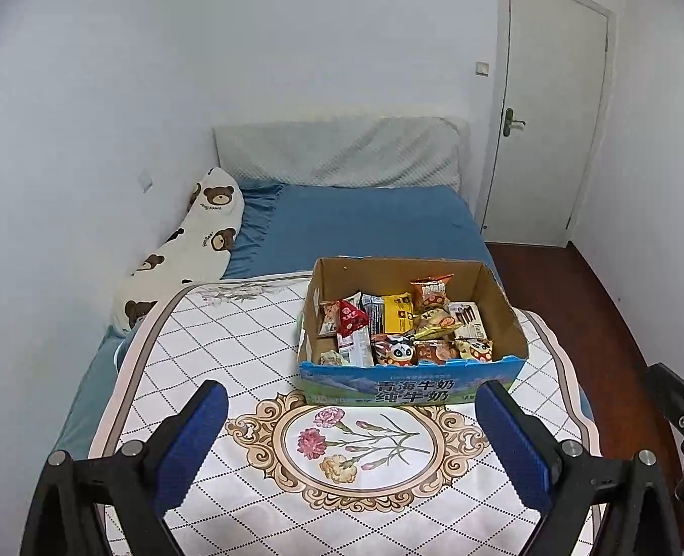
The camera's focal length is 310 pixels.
- deeper object, the point at <212, 466> vs the white door near <543, 116>: white door near <543, 116>
- direct distance the point at <464, 43>–the open cardboard box near <412, 386> (m): 1.8
- camera-to-point at <461, 182> distance (m): 1.8
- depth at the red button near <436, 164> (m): not in the image
- blue sheet (x, y): <362, 222>
